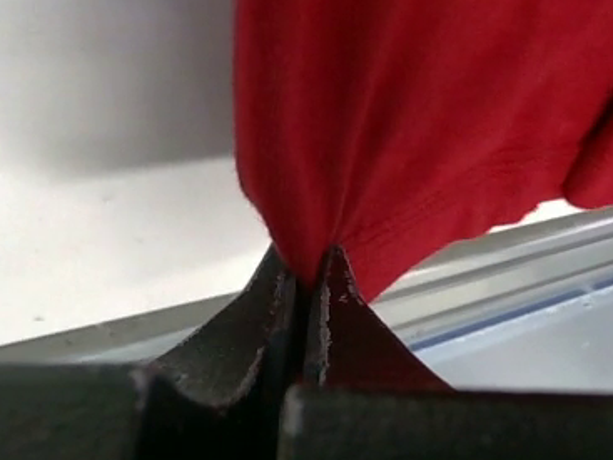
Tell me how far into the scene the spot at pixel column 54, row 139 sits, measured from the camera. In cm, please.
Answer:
Its depth is about 13.9 cm.
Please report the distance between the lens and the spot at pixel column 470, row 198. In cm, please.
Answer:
It's about 21.3 cm away.
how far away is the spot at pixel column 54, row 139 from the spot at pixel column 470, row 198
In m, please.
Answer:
About 0.130 m apart.
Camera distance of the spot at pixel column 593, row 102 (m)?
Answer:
The camera is 0.207 m from the spot at pixel column 593, row 102.
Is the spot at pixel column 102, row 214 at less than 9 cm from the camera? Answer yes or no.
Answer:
No
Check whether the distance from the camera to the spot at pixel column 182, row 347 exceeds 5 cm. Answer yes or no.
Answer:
Yes
